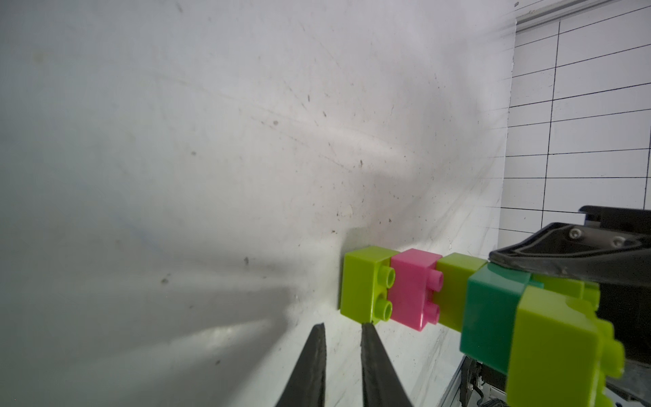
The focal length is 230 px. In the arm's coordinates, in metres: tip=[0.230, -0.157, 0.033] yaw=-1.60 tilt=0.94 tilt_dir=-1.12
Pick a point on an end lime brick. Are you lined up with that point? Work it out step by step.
End lime brick: at (363, 285)
Going straight down, the gripper lands at: (304, 317)
Error right in the picture: about 0.024 m
Error up in the picture: about 0.012 m
Picture right, in the arm's axes = (cos(yaw), sin(yaw)) = (cos(-1.60), sin(-1.60)) = (-0.029, -1.000)
Picture up, in the arm's axes = (-sin(yaw), cos(yaw)) = (1.000, -0.029)
Move = error right * picture right + error up * picture up = 0.024 * (-0.029, -1.000) + 0.012 * (1.000, -0.029) = (0.011, -0.024) m
Goal = tip + move = (0.230, -0.157) + (0.011, -0.024) = (0.241, -0.181) m
Distance to move = sqrt(0.011^2 + (-0.024)^2) = 0.026 m
Lined up (within 0.02 m)? 0.026 >= 0.02, so no
